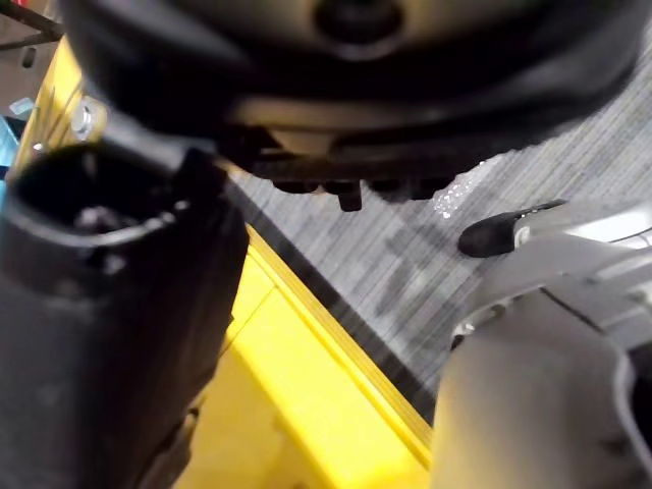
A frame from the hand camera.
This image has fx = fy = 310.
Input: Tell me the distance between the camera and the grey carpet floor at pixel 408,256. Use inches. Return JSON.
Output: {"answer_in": 25.7}
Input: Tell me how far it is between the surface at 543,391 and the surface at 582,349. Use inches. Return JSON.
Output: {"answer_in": 0.6}
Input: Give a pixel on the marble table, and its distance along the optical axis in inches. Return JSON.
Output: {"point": null, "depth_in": null}
